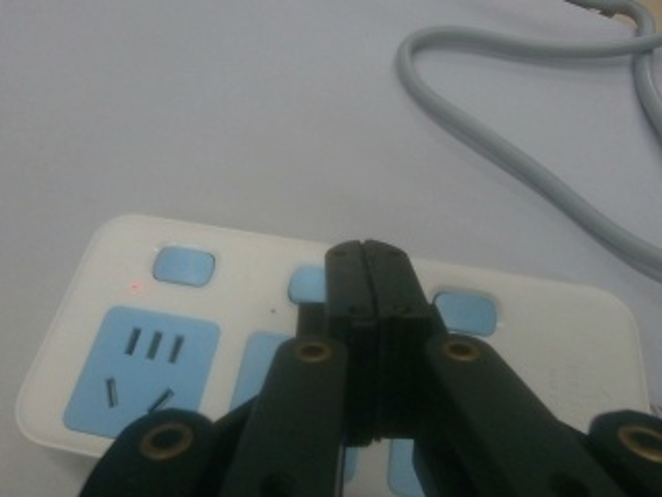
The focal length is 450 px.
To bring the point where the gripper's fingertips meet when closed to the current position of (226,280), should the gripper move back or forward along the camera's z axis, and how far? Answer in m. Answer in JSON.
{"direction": "forward", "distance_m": 0.020}

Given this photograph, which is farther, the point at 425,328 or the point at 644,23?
the point at 644,23

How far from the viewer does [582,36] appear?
0.757 feet

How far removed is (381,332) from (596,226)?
0.138 m

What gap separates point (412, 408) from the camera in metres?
0.080

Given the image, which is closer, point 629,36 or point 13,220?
point 13,220

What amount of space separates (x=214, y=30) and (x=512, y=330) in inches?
7.87

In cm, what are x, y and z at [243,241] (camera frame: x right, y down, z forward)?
(-2.7, -0.2, 14.0)

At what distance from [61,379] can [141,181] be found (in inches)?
3.57

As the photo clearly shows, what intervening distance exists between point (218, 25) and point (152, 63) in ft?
0.131

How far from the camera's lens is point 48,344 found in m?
0.123

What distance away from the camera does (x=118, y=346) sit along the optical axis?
12.3 cm

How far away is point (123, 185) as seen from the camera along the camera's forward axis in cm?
18.3

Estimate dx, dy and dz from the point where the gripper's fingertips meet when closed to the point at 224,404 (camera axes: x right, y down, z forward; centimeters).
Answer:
(-3.4, 3.4, 0.4)

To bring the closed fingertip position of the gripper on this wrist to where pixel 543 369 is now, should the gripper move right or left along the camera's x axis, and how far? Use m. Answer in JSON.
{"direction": "right", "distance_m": 0.051}

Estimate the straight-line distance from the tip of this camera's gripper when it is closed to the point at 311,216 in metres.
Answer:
0.070

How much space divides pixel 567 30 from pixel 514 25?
0.028 meters

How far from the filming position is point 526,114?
20.5 centimetres

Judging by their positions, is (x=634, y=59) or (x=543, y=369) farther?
(x=634, y=59)

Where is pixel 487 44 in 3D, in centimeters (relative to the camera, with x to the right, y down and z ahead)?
(7.7, -10.1, 22.3)

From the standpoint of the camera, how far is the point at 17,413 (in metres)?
0.115

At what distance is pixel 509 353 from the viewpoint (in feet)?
0.411

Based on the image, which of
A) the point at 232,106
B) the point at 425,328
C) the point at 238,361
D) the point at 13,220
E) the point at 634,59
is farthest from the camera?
the point at 634,59

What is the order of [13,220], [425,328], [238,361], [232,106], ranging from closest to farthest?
[425,328]
[238,361]
[13,220]
[232,106]

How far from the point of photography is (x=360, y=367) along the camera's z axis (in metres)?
0.079

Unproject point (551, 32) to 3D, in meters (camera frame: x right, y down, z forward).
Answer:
(0.113, -0.111, 0.232)

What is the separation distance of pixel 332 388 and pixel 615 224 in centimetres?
15.8
